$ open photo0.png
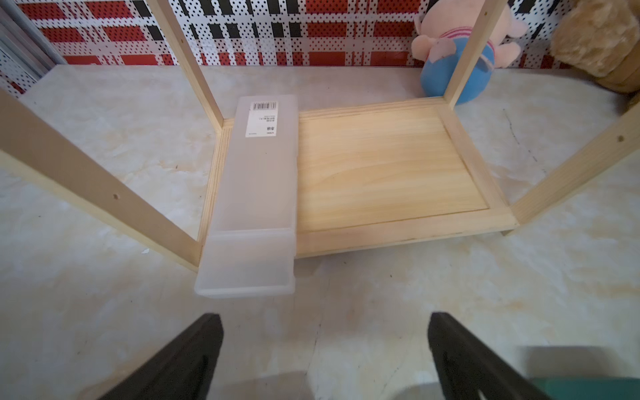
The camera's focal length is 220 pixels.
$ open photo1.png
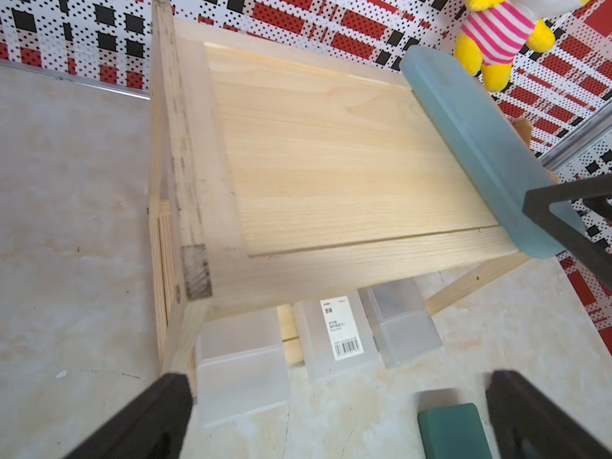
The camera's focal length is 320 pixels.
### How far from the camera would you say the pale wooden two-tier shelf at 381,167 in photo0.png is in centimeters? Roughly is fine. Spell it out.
twenty-five centimetres

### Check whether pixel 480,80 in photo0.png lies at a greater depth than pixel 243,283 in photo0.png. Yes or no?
yes

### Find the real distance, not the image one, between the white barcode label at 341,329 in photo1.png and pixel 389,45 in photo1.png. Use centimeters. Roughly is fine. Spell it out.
thirty-nine centimetres

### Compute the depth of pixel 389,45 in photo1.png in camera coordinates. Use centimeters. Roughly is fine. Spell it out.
forty-seven centimetres

